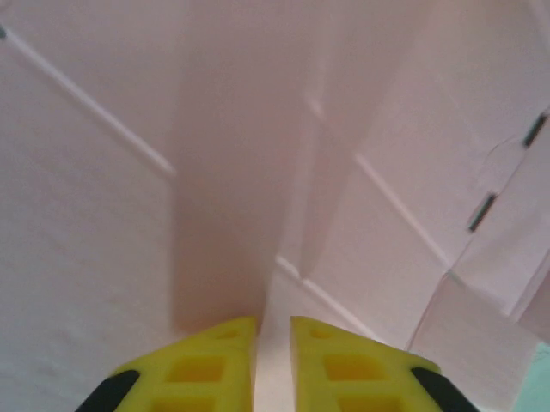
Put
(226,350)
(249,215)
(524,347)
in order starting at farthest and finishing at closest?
1. (524,347)
2. (249,215)
3. (226,350)

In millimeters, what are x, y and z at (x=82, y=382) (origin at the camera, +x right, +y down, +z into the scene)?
(-46, 43, 82)

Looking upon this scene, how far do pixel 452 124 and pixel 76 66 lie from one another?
4.74 inches

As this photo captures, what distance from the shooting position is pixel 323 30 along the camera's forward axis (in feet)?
0.32

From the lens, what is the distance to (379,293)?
0.392 ft

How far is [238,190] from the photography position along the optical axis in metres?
0.09

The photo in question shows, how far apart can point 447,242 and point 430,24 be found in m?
0.08

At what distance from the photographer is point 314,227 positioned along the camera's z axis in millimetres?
104

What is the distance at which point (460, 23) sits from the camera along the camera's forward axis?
11.8 cm

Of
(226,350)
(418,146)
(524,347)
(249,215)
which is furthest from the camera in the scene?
(524,347)

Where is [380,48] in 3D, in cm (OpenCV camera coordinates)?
(3.5, -5.0, 10.5)

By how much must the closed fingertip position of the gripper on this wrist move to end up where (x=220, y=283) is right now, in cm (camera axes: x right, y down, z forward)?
(-1.5, -1.4, 0.1)

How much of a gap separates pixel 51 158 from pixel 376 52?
9.5 cm

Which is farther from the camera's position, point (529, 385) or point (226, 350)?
point (529, 385)

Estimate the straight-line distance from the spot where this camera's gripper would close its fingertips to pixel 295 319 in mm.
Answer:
11

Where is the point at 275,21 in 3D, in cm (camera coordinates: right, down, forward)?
(0.1, -5.0, 9.0)

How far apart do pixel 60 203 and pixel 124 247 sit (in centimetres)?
1.7

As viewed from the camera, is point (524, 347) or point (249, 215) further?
point (524, 347)

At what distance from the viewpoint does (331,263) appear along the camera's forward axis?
109 mm

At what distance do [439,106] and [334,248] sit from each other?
6.4 cm

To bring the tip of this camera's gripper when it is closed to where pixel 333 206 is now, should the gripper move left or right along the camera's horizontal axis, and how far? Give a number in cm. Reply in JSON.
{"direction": "right", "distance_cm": 1.9}

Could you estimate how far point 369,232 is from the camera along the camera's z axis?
4.47 inches

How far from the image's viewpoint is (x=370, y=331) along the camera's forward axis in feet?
0.40

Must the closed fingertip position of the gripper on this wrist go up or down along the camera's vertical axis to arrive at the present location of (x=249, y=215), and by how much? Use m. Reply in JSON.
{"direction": "up", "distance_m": 0.033}

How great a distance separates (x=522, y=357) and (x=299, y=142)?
0.17 meters

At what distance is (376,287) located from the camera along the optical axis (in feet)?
0.39
